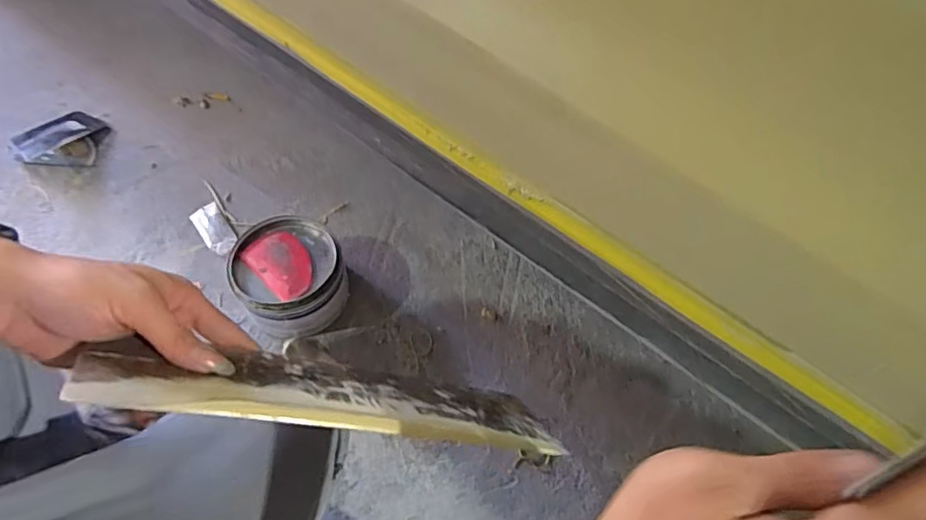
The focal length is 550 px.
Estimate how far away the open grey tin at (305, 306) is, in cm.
80.8
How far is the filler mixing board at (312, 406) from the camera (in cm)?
38.8
